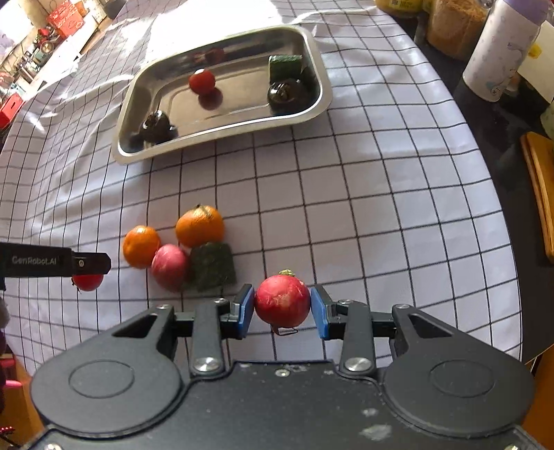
A list sorted from nearest to farthest from the camera puts the red radish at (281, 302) before the round red radish-like fruit at (203, 80). Is that order wrong or correct?
(a) wrong
(b) correct
b

In a depth map from this camera where larger values mean farther, would the round red radish-like fruit at (203, 80) have a larger value than the red radish?
(a) no
(b) yes
b

In the picture, is moving to the steel tray at (160, 86) from the centre a move away from or towards the right edge?
(a) towards
(b) away from
b

To get the steel tray at (160, 86) out of the picture by the shortest sideways route, do I slide it right or left?
(a) left
(b) right
a

